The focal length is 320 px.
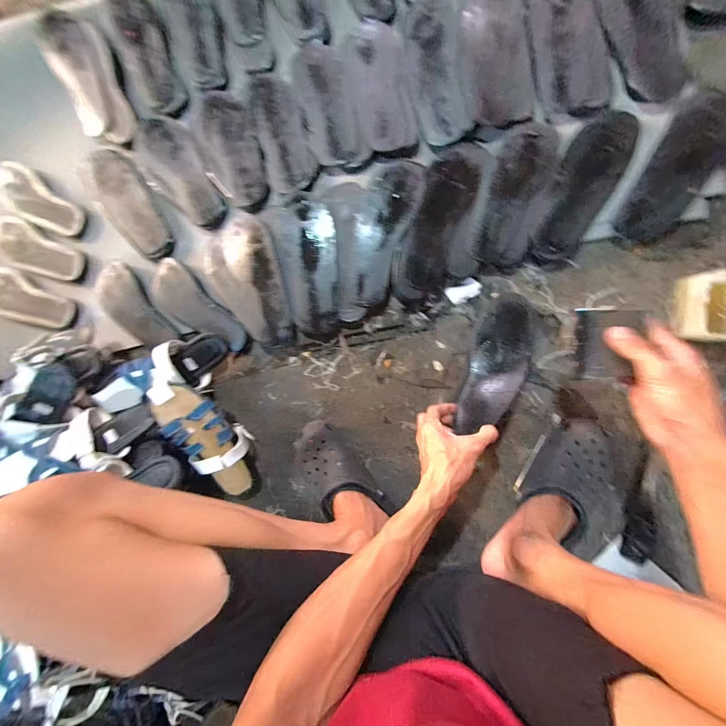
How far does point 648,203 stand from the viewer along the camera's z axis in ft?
1.64

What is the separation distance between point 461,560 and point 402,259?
0.51 metres

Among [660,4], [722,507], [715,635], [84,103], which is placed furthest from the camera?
[84,103]

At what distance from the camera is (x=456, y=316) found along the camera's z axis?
554mm

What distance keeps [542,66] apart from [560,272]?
13.48 inches

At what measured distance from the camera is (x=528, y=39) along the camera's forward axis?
528 millimetres

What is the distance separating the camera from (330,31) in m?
0.59

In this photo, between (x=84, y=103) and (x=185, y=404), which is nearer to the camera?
(x=185, y=404)

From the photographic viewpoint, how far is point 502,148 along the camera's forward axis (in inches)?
20.76

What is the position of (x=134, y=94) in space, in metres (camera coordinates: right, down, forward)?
(-0.452, -0.532, 0.626)

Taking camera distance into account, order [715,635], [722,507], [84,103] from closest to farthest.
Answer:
[715,635] → [722,507] → [84,103]

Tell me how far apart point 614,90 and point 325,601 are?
0.84m

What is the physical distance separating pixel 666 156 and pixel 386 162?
0.43m

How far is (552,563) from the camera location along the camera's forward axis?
0.36 meters

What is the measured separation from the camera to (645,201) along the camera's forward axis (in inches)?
19.66

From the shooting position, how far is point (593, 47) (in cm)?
52.0

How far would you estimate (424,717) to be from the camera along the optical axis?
0.735 ft

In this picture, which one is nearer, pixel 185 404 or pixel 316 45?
pixel 185 404

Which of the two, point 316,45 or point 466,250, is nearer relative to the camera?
point 466,250

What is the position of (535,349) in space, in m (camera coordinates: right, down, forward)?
(0.286, -0.023, 0.526)

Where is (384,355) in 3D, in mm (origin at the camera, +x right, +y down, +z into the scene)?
(38, -13, 558)

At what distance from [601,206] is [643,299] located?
165mm

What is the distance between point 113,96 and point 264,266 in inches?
19.23
